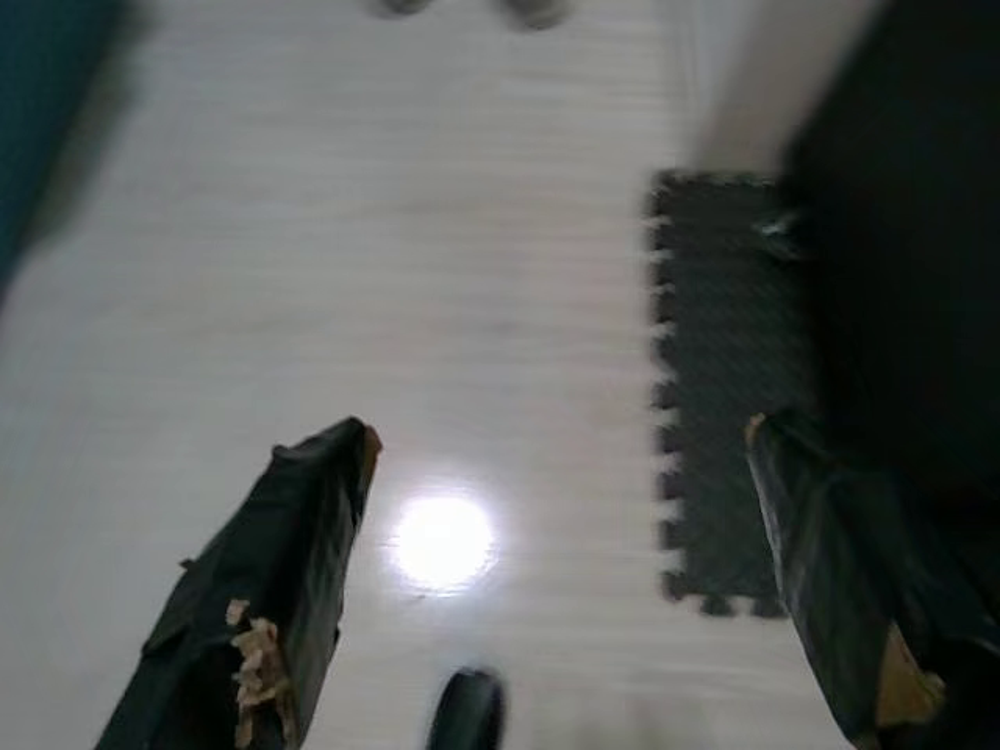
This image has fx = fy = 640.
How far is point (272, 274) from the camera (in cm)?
81.7
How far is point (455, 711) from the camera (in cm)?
58.2
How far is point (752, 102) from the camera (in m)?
0.801
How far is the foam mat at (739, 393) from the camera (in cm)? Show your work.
True size ≈ 18.2 cm
Edge pixels: (650, 396), (812, 392)
Size in pixels = √((812 - 650)² + (396 - 392)²) = 162 px
Depth = focal length × true size / size in pixels = 640 × 18.2 / 162 = 71.9 cm
